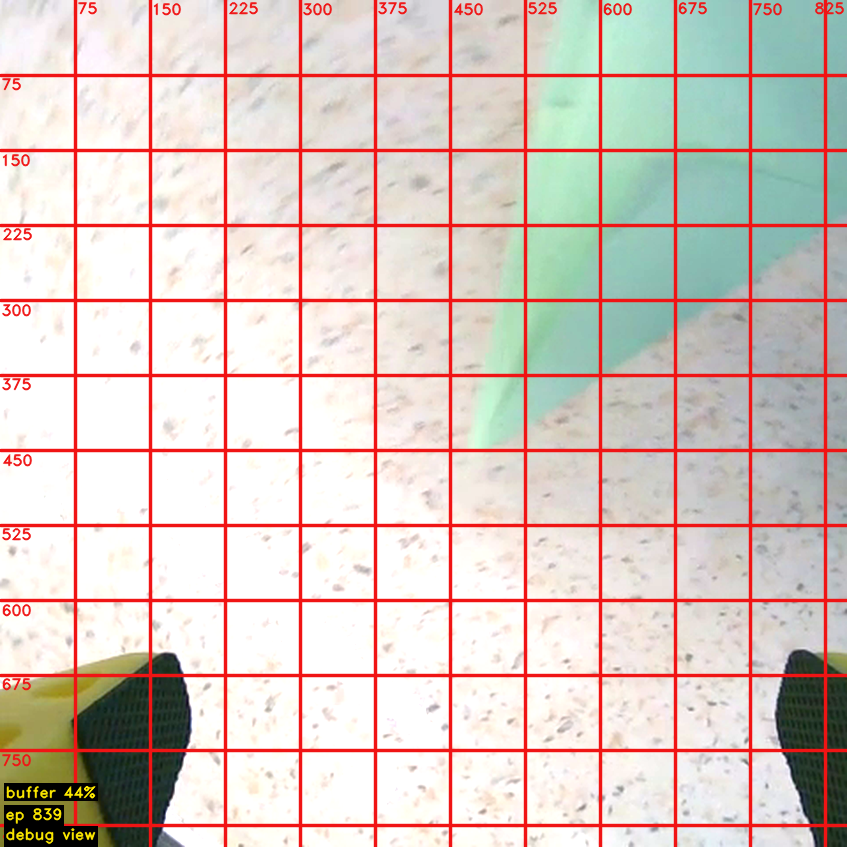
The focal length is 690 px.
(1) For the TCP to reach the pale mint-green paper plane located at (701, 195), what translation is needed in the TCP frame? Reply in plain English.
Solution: The pale mint-green paper plane located at (701, 195) is 62 millimetres right, 46 millimetres up and 135 millimetres forward.
